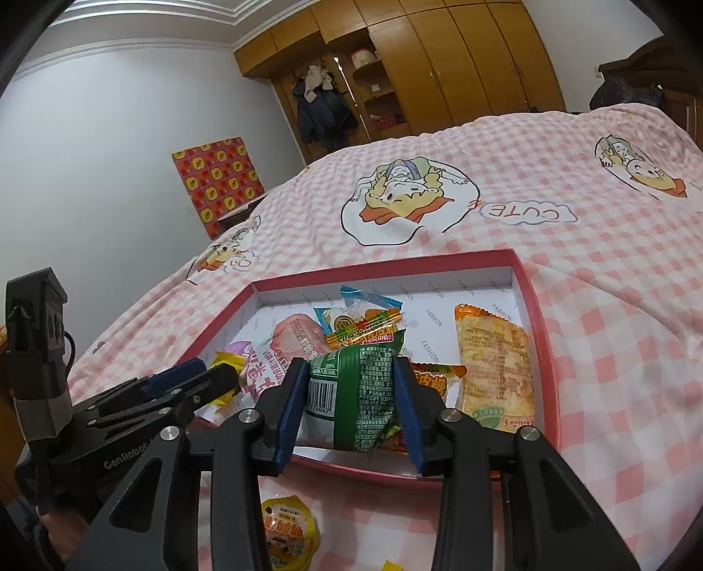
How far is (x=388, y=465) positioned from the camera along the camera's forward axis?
118 mm

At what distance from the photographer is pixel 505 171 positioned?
0.427 metres

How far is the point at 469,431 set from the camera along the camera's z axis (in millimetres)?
67

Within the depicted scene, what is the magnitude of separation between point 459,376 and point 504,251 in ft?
0.409

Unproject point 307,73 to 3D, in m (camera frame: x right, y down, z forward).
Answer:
(-0.541, -2.670, 2.414)

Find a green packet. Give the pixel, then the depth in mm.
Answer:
(356, 395), 108 mm

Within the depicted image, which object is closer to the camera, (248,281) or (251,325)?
(251,325)

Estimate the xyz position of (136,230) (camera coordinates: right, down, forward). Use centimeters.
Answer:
(-138.9, -41.2, 129.5)

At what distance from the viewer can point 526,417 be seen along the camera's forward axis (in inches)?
3.71

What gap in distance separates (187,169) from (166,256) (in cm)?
72.4

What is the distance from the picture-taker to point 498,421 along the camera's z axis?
9.8 cm

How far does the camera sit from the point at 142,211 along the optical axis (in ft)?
4.348

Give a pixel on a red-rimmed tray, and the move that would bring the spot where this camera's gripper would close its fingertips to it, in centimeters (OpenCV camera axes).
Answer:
[541, 328], offset (10.2, -1.8, -0.9)

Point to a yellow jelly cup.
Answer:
[286, 536]

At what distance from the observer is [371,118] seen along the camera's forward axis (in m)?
2.563

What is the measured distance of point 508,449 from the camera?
0.199 ft

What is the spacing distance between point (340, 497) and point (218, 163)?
2499mm

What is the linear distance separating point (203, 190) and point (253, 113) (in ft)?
4.162

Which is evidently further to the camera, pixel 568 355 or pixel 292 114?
pixel 292 114

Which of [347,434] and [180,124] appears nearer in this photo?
[347,434]

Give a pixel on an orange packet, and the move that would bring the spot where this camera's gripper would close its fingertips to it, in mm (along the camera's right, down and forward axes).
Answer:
(496, 373), offset (71, 3, -12)
